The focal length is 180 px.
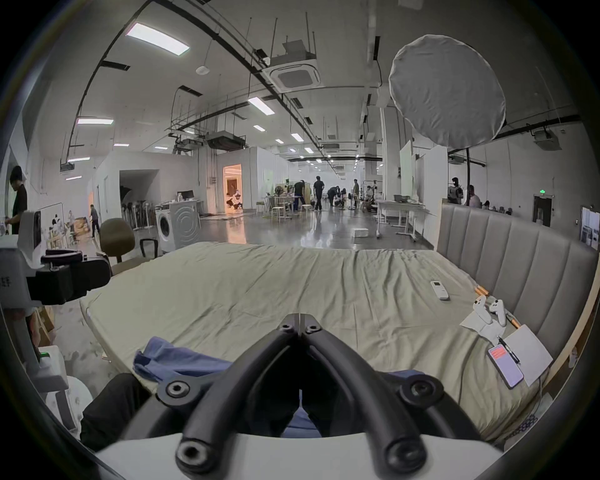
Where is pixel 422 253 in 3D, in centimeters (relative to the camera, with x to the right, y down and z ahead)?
(81.8, 9.2, 101.2)

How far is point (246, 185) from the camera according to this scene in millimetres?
7347

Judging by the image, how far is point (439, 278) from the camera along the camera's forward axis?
67.9cm

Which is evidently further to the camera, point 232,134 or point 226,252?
point 232,134

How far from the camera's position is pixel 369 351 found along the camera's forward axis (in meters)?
0.376

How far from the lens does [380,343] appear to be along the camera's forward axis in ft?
1.290

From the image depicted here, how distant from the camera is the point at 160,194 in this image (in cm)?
556.6

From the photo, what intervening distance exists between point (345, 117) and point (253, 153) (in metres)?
4.570

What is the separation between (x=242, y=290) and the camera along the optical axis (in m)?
0.676

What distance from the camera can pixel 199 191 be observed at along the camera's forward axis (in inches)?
281.90

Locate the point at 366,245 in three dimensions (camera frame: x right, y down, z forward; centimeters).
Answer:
(114.2, 9.7, 292.2)

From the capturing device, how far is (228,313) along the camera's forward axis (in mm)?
530

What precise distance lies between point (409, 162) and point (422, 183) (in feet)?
2.208

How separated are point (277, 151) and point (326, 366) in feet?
29.311

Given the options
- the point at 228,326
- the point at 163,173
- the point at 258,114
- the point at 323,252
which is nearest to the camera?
the point at 228,326

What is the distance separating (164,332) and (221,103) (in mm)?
8234

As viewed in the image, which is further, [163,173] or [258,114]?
[258,114]

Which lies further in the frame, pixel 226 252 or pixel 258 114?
pixel 258 114

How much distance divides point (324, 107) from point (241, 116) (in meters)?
3.741

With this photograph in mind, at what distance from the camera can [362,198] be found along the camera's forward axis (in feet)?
23.812

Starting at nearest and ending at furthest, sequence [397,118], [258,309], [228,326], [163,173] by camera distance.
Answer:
[228,326] < [258,309] < [397,118] < [163,173]

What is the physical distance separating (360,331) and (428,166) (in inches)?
142.24

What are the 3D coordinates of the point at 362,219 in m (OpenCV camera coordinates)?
(2.044, -0.680, 5.606)
